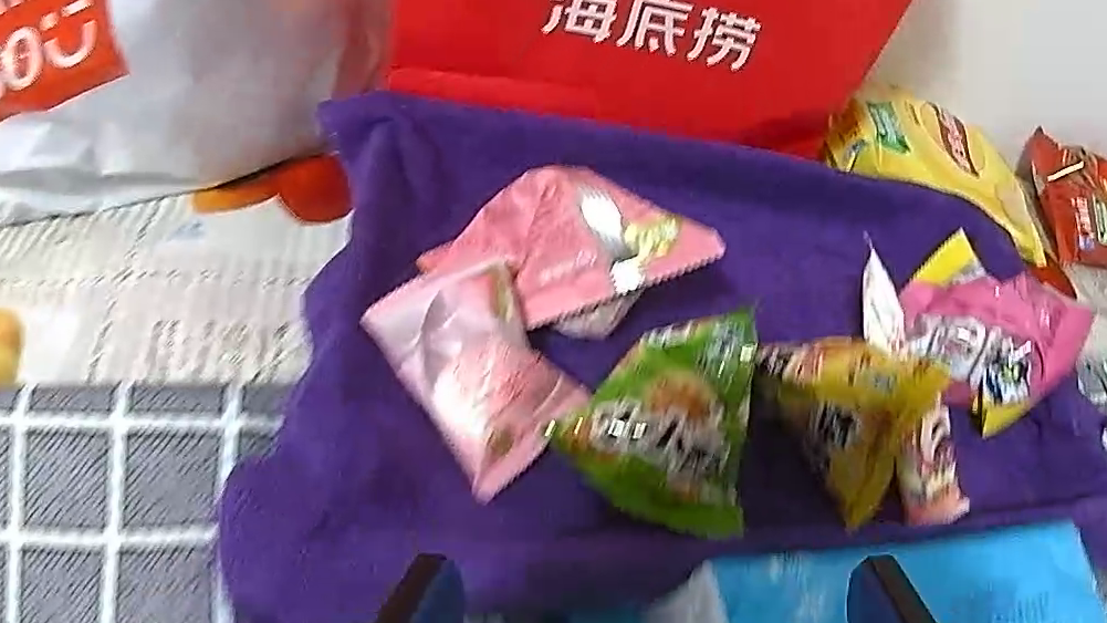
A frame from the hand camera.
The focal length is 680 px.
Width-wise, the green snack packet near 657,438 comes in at 2.2 in.
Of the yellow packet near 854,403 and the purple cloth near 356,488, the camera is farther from the yellow packet.
